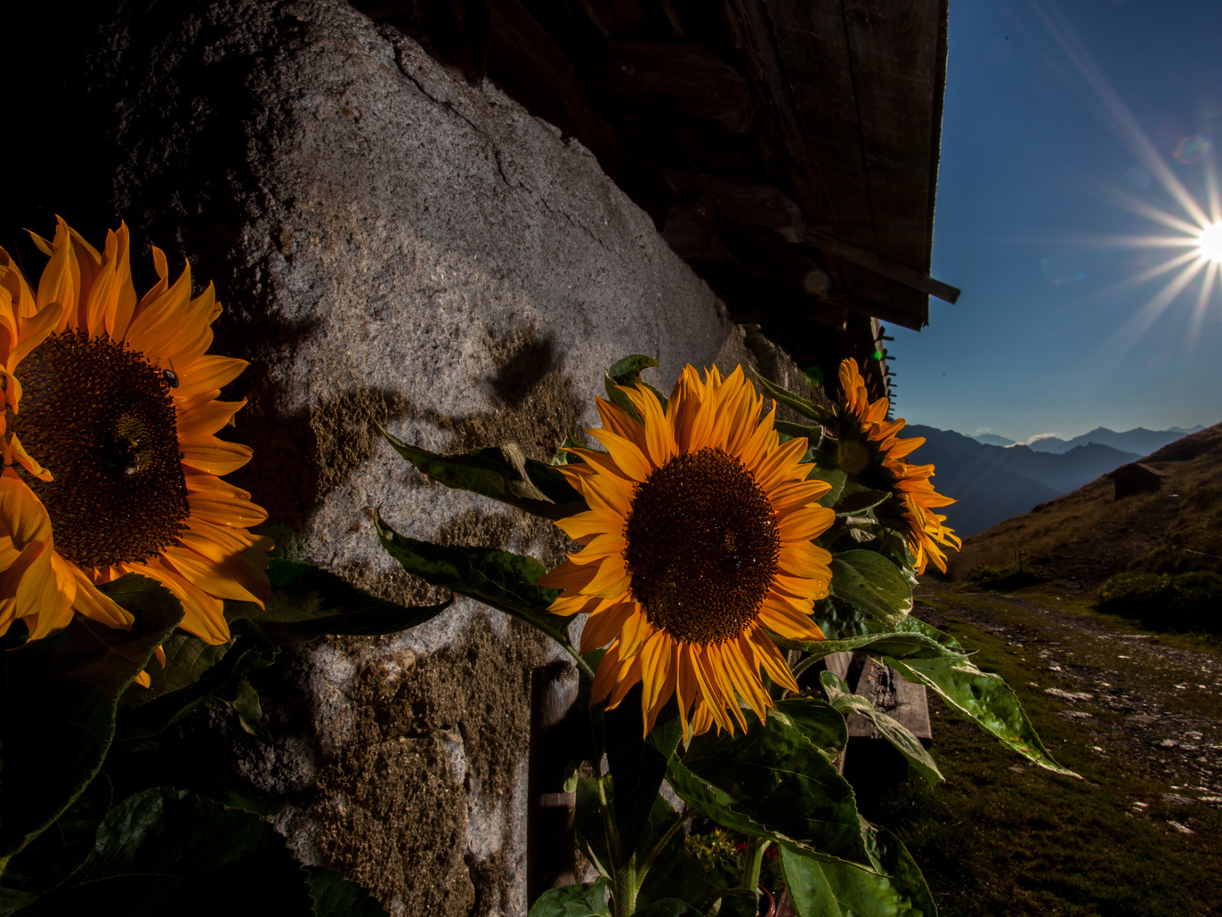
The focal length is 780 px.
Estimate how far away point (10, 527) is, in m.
0.330
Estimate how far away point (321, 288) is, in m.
0.532
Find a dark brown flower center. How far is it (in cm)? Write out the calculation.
Pixel: (101, 449)
Opposite edges: (67, 330), (136, 558)
Span in the image = √((136 − 67)² + (558 − 330)²) = 238 px
Physical span ≈ 11.4 cm
Distance from the camera = focal length × physical span / span in the image = 780 × 11.4 / 238 = 37.4 cm
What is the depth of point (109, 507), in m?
0.371
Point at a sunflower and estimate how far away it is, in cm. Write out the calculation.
Pixel: (692, 551)
Opposite edges: (690, 733), (695, 372)
Span in the image = √((695 − 690)² + (733 − 372)²) = 361 px
Physical span ≈ 23.2 cm
Distance from the camera = focal length × physical span / span in the image = 780 × 23.2 / 361 = 50.1 cm
